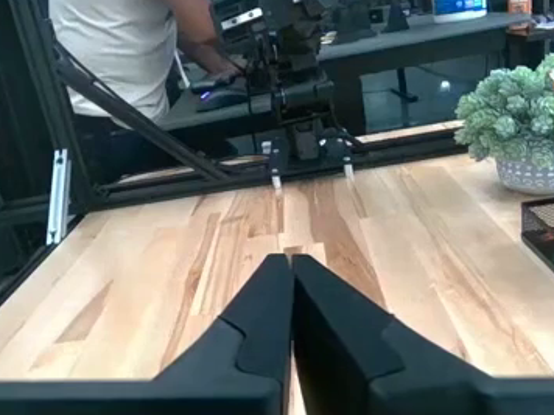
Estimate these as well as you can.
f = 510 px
[request] Length of the straight line joining the spot at column 553, row 131 and the spot at column 257, row 204? Measure in cm.
[reply] Estimated: 35.4 cm.
[request] I'm wondering how far the spot at column 69, row 372 is from the spot at column 347, row 123. Measure in cm.
[reply] Around 79.3 cm.
[request] I want to know how far the spot at column 553, row 131 is from the camera. Measure in cm.
[reply] About 49.9 cm from the camera.
